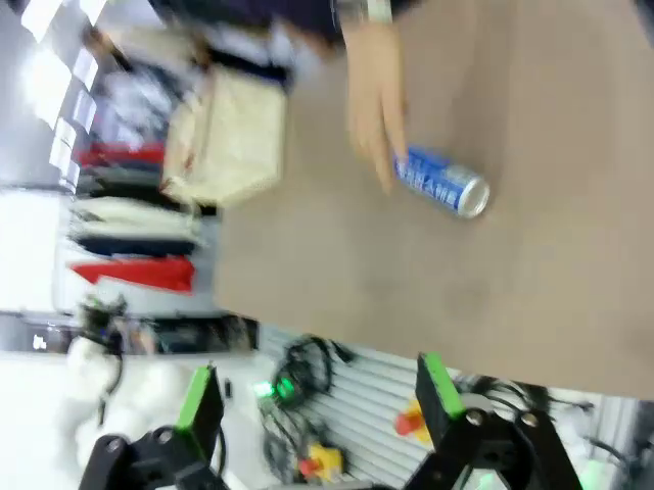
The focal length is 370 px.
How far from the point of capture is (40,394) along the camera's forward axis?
1.348m

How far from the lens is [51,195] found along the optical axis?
212.8cm

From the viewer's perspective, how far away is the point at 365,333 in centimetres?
57.4

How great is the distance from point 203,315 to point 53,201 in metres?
1.503

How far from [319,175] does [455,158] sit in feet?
1.058

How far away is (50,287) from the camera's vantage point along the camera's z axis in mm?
2072

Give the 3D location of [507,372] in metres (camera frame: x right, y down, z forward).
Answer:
(0.208, 0.136, 0.372)

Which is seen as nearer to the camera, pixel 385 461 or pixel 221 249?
pixel 385 461

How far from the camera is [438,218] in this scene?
0.476 meters

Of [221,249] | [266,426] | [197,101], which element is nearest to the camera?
[197,101]

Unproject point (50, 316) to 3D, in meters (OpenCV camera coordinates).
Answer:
(-1.977, 0.448, 2.066)

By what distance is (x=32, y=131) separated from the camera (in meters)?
3.378

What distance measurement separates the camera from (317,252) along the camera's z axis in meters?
0.704

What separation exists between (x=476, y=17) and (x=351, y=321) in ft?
1.725

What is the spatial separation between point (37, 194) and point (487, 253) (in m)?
2.878

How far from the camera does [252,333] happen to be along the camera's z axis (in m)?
2.589

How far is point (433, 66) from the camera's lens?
1.630 ft

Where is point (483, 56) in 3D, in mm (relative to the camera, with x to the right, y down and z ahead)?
(217, -274, 422)

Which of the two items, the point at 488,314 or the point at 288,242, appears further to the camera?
the point at 288,242

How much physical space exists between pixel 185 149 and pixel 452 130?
87.1cm

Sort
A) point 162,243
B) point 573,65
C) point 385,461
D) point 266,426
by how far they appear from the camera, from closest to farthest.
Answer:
point 573,65, point 385,461, point 266,426, point 162,243

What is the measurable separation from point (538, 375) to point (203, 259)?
2157 millimetres
